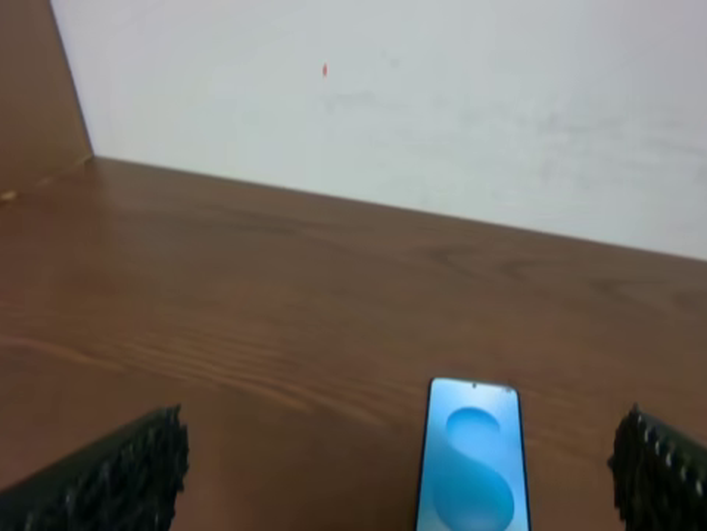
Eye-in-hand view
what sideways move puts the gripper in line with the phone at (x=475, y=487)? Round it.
5 centimetres right, approximately.
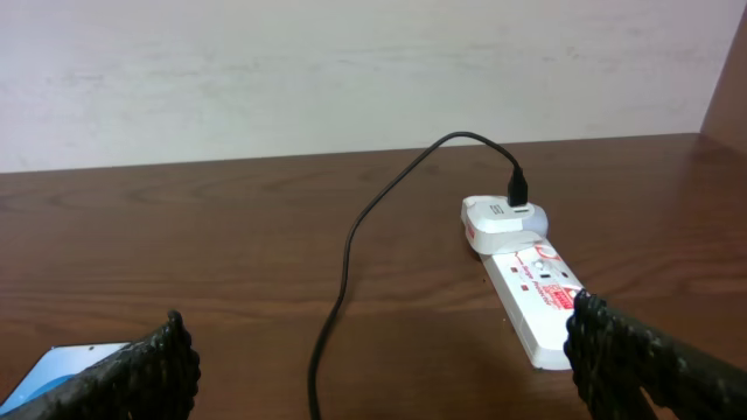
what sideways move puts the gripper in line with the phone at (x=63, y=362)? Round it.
24 centimetres left, approximately.
